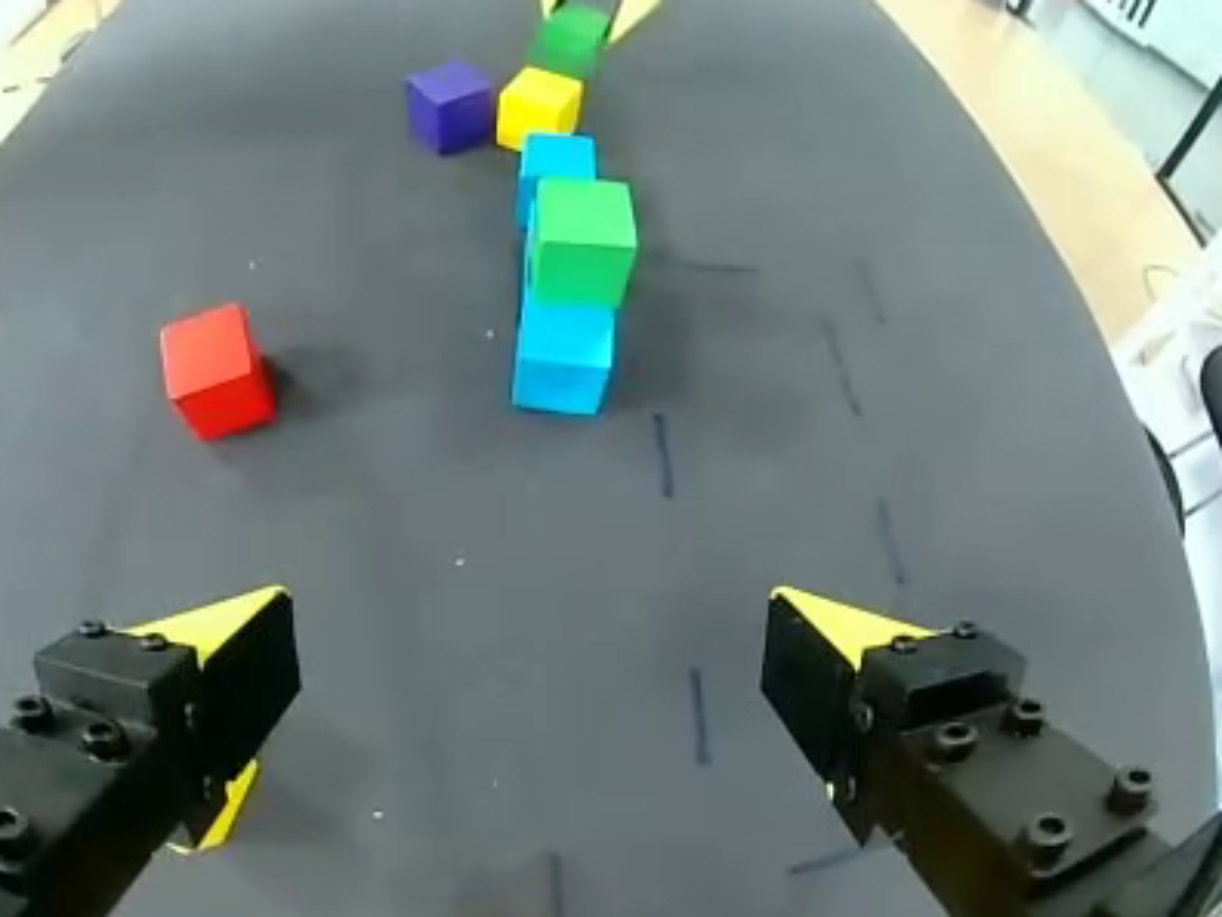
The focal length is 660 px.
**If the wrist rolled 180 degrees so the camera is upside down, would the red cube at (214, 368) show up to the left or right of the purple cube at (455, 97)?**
right

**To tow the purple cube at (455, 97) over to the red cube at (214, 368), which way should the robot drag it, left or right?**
left

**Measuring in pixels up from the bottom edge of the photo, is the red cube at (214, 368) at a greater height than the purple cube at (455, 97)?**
no

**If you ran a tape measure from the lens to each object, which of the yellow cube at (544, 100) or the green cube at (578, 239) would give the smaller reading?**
the green cube

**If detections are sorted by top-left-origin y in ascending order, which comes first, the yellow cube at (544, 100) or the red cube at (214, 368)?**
the yellow cube

